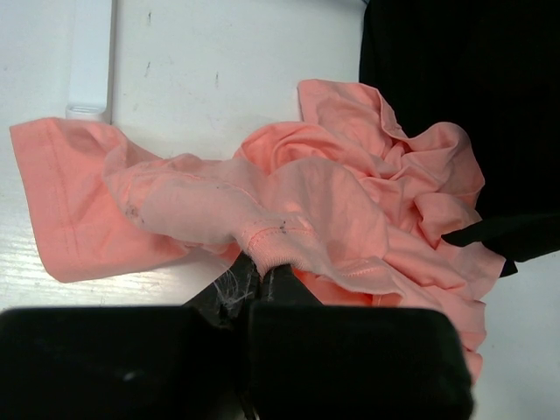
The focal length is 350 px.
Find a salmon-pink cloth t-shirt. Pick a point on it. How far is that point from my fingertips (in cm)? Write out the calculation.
Where the fingertips would meet: at (265, 251), depth ≈ 14.9 cm
Salmon-pink cloth t-shirt: at (343, 199), depth ≈ 26.6 cm
Ahead = object depth − fingertip depth = 26.6 − 14.9 = 11.7 cm
Right of the fingertips ≈ 5.5 cm
Down from the fingertips ≈ -2.8 cm
Straight-line distance = √(ahead² + right² + down²) = √(11.7² + 5.5² + (-2.8)²) = 13.2 cm
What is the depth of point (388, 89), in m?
0.382
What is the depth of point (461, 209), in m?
0.320
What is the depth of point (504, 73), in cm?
27.6
